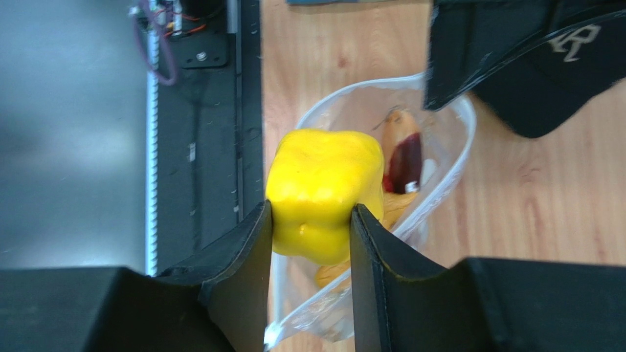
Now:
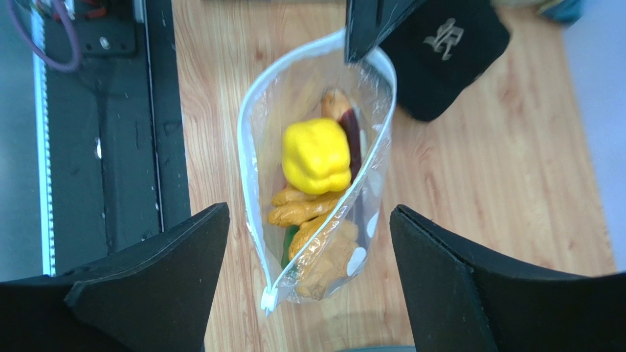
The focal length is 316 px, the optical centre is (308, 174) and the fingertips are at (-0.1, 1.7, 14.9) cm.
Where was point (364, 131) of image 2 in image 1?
[431, 160]
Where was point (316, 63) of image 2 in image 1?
[383, 91]
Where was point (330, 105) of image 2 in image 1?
[395, 124]
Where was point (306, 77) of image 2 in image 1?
[372, 100]
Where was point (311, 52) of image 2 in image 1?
[377, 84]
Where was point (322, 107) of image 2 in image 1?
[385, 126]
